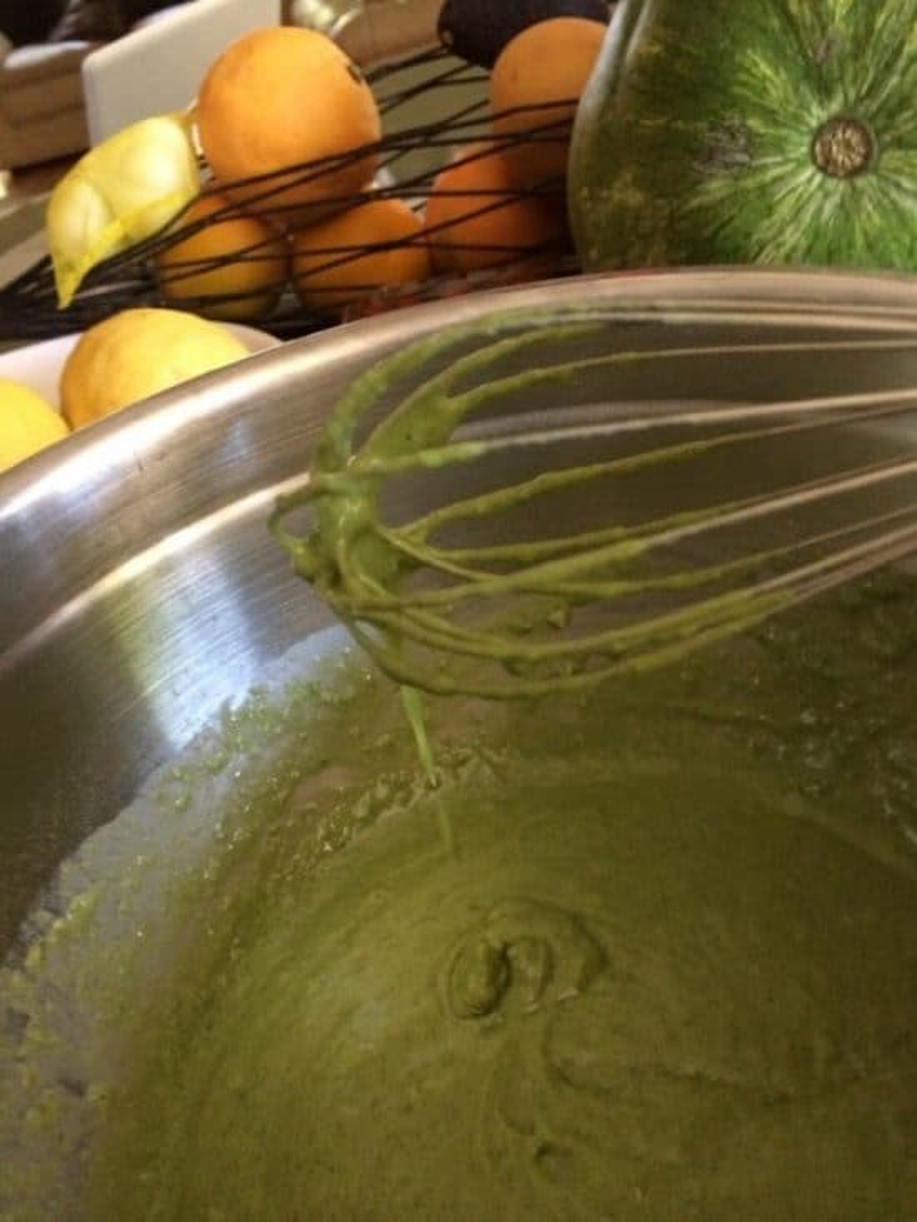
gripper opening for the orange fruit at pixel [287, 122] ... 8.1 cm
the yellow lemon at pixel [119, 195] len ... 8.5 cm
